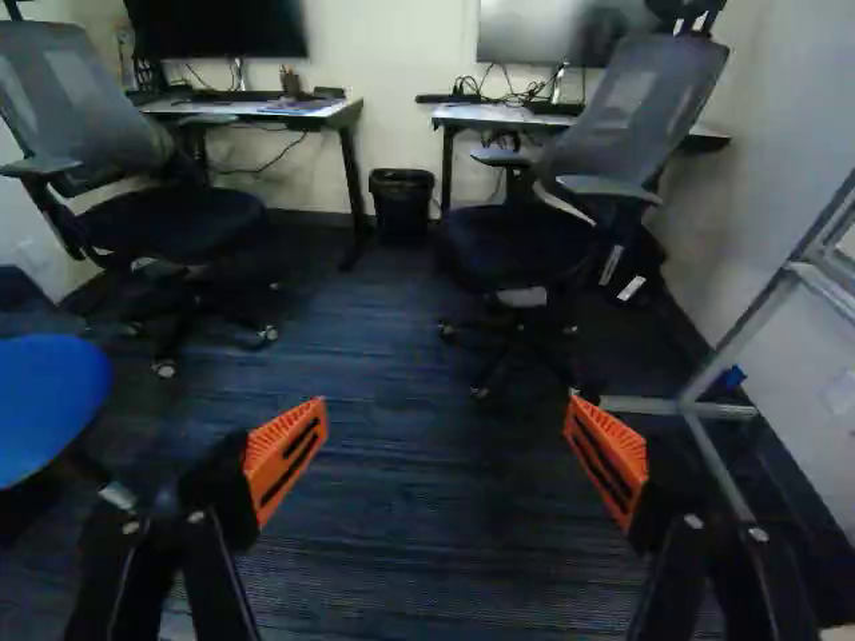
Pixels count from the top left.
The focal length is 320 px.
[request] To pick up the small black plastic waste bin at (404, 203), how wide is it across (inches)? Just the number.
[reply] 12.6
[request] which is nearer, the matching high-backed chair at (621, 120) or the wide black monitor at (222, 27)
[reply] matching high-backed chair
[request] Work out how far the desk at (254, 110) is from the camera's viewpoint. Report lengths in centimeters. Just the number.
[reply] 130.3
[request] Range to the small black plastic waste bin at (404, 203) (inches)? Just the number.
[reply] 73.4
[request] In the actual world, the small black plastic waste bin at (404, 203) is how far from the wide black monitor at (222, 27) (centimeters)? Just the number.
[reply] 112.5
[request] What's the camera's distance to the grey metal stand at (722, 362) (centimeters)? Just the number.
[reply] 90.7
